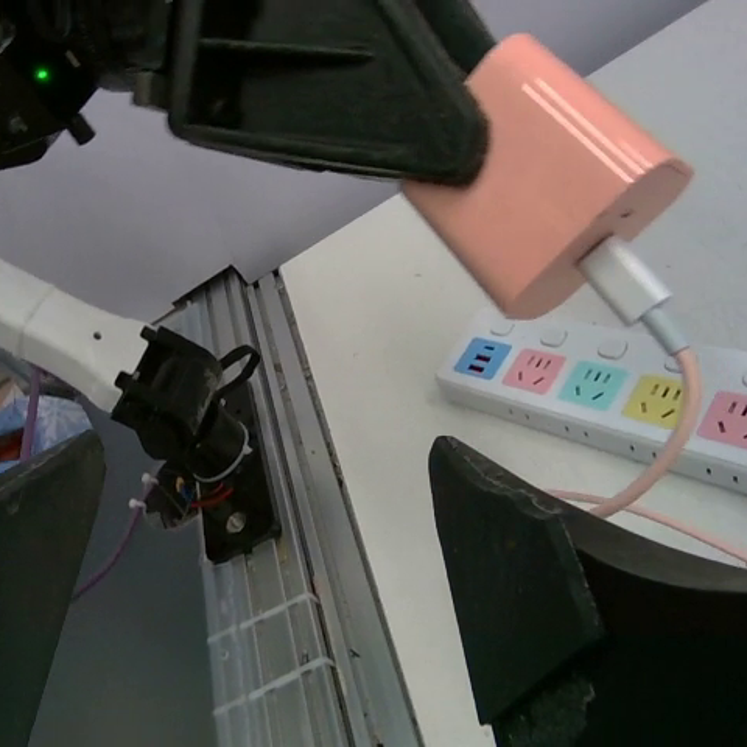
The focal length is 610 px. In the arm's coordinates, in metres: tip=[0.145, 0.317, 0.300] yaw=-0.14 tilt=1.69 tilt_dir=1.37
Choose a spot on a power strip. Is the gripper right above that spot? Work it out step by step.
Power strip: at (603, 388)
Spot straight below the gripper: below the image
Error right in the image ≈ 0.103 m
Error up in the image ≈ 0.185 m
Image right, in the arm's axes = (cos(yaw), sin(yaw)) = (cos(-0.14), sin(-0.14)) = (0.990, -0.140)
Image up, in the arm's axes = (-sin(yaw), cos(yaw)) = (0.140, 0.990)
Move = error right × image right + error up × image up = 0.103 × (0.990, -0.140) + 0.185 × (0.140, 0.990) = (0.128, 0.169) m
New position = tip + move = (0.145, 0.317) + (0.128, 0.169) = (0.273, 0.486) m
Distance to move = √(0.128² + 0.169²) = 0.212 m
Lined up (within 0.02 m)? 0.212 ≥ 0.02, so no
